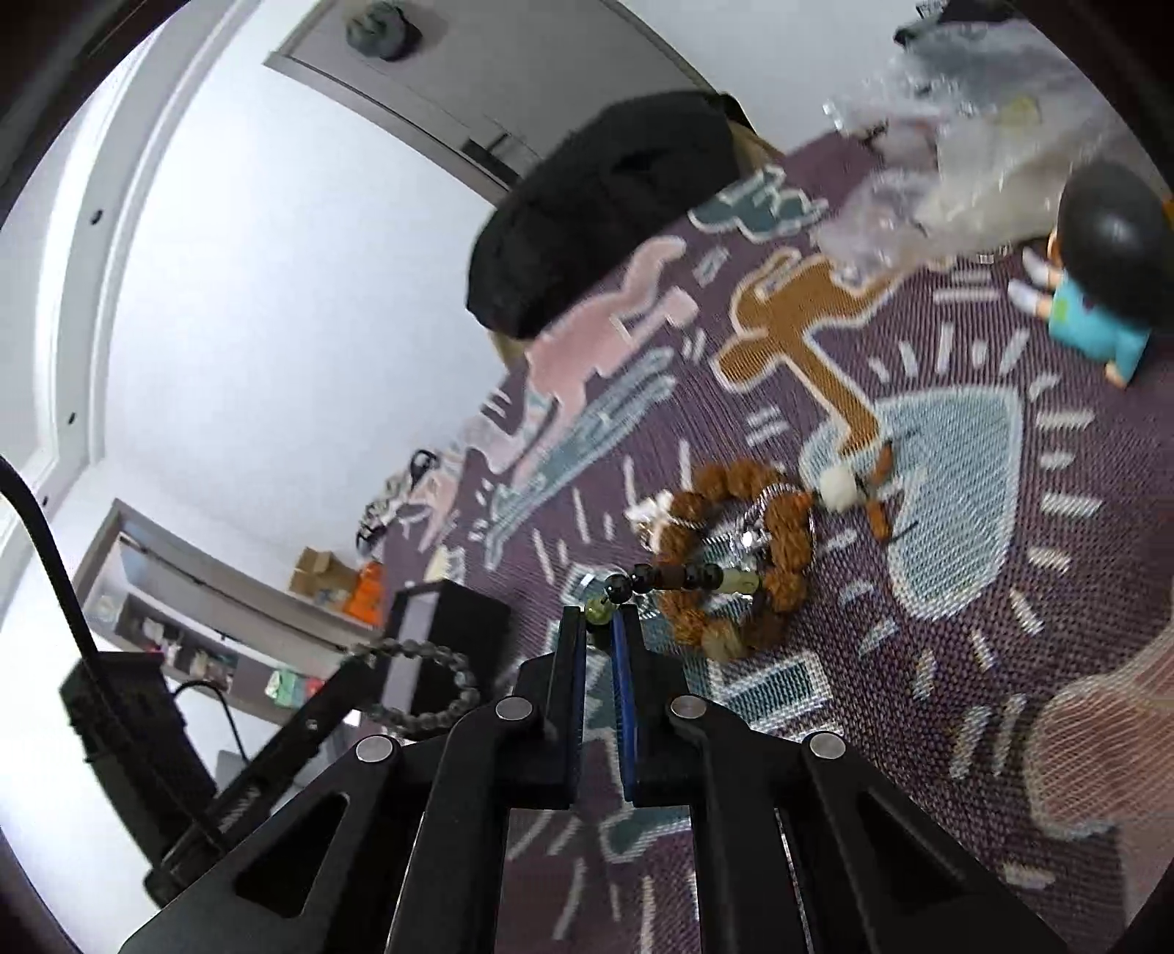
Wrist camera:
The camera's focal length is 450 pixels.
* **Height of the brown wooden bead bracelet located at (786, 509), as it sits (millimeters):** 18
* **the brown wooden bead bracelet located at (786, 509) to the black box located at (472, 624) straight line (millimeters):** 220
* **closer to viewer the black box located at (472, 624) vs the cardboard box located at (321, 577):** black box
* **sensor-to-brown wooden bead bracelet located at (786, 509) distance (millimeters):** 178
